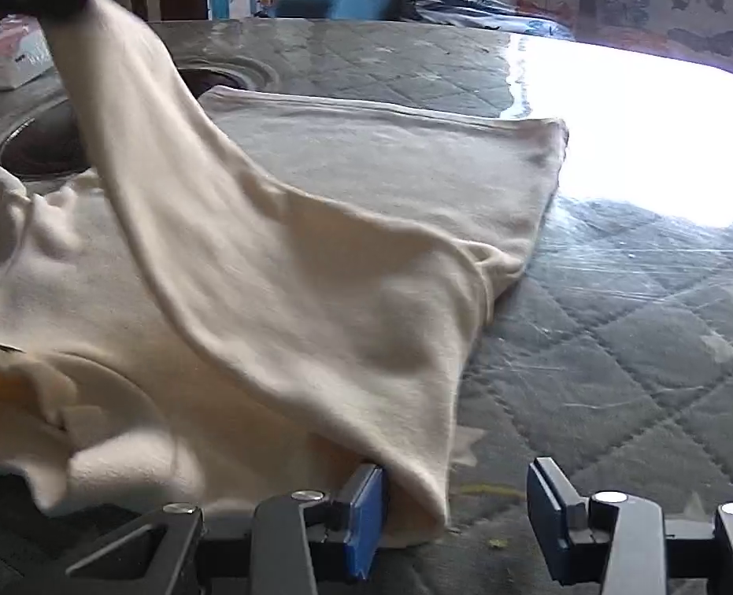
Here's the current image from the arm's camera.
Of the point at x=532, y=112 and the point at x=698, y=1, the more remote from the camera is the point at x=698, y=1.
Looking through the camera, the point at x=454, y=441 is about 19 centimeters away.
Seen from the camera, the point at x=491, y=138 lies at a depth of 37 centimeters.
